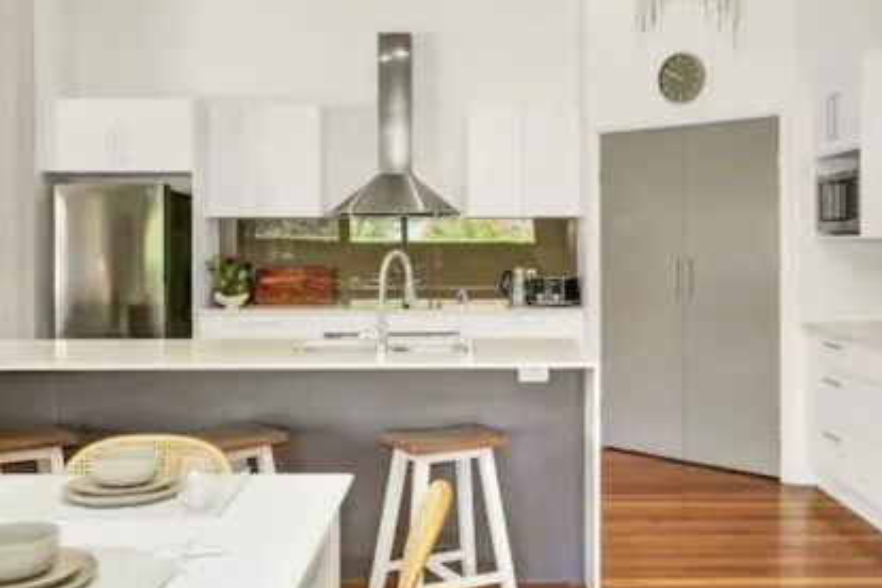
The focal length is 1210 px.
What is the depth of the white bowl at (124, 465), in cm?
272.9
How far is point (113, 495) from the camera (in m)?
2.725
